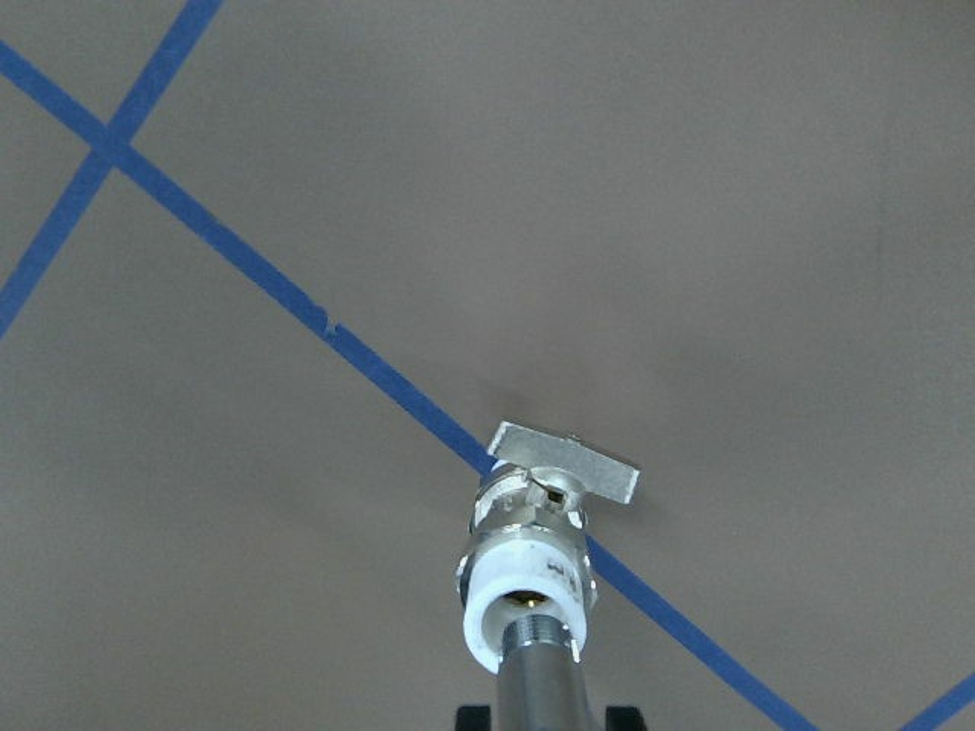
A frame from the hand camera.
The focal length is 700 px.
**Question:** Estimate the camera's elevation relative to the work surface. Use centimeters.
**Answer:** 26.2 cm

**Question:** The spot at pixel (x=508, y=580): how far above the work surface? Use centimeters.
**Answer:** 8.5 cm

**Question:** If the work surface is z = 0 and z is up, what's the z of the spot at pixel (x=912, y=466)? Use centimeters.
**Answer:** 0.0 cm

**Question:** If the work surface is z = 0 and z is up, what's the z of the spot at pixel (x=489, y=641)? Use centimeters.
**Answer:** 9.2 cm

